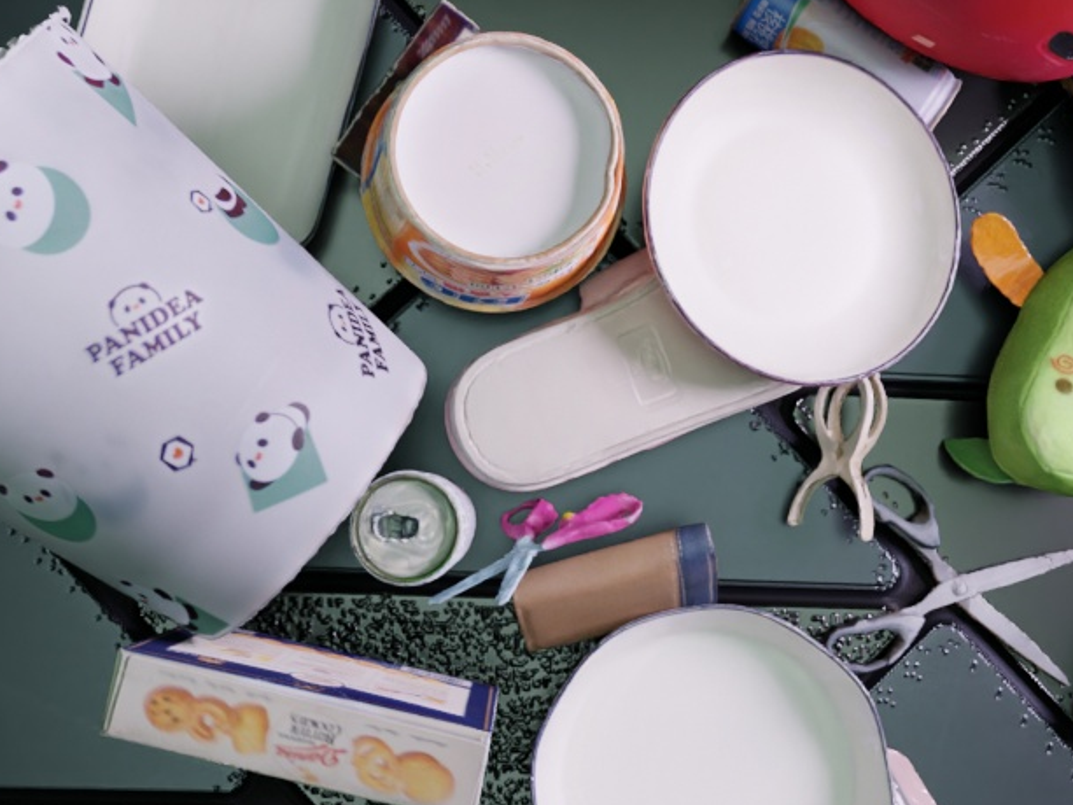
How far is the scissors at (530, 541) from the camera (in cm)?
88.3
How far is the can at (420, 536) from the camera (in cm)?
86.2
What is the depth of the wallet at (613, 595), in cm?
90.1
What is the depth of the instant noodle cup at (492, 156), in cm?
85.6
